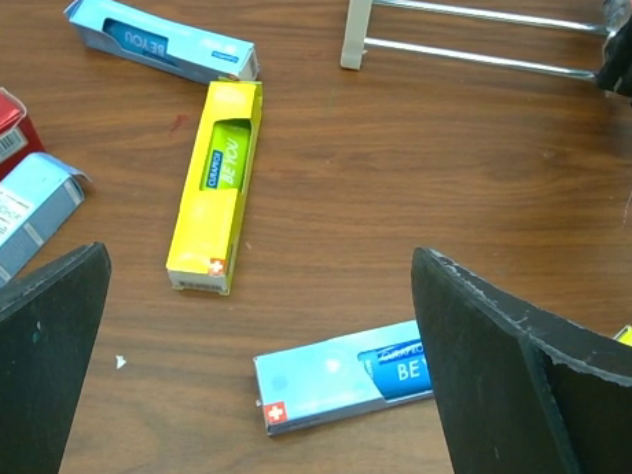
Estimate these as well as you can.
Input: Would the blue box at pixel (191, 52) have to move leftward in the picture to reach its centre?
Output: no
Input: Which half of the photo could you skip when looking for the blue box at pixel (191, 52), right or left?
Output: right
